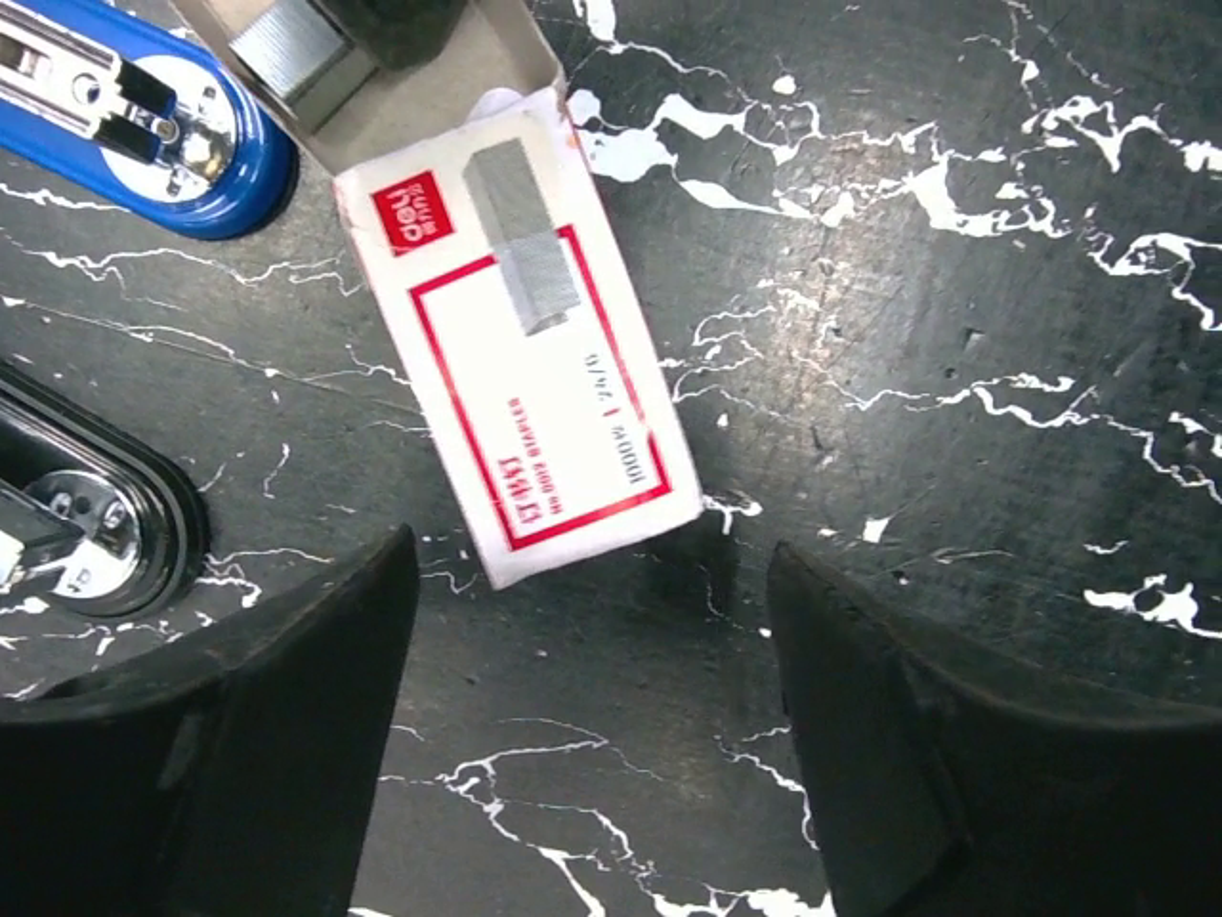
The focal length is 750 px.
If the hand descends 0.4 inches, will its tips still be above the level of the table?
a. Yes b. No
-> a. Yes
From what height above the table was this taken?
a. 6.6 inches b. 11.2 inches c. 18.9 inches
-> a. 6.6 inches
